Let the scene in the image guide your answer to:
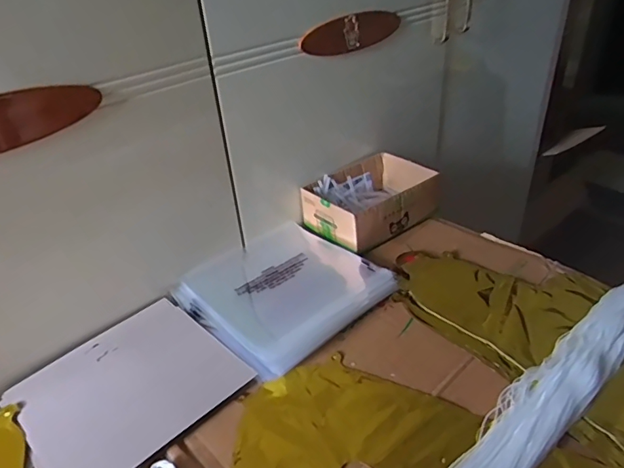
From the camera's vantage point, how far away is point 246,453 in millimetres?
453

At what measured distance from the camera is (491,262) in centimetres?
68.3

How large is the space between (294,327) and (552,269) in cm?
37.1

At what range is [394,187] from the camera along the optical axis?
838 mm

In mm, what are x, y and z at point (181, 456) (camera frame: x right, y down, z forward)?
(-122, 208, 456)

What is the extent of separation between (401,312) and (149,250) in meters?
0.346

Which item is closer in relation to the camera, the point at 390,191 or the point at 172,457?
the point at 172,457

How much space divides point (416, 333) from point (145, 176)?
39.7cm

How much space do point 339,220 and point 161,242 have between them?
9.81 inches

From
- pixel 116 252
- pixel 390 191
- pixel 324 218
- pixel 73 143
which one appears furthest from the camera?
pixel 390 191

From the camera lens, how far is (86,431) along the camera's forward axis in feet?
1.580

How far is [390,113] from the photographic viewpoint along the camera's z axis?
0.927m

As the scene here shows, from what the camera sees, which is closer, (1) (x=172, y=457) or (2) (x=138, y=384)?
(1) (x=172, y=457)

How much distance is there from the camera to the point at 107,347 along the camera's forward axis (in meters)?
0.576

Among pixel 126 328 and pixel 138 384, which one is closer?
pixel 138 384

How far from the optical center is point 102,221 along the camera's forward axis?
24.85 inches

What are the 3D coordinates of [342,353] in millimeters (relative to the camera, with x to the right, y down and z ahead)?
(35, 136, 547)

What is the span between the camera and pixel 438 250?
2.355ft

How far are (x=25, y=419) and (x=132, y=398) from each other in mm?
103

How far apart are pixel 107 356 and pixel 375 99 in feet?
2.079

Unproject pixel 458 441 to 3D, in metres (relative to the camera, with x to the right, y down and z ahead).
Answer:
(0.139, 0.197, 0.451)

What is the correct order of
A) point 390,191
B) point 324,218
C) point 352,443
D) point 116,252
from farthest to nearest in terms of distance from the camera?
point 390,191 > point 324,218 > point 116,252 > point 352,443

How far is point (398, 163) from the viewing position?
81.3cm
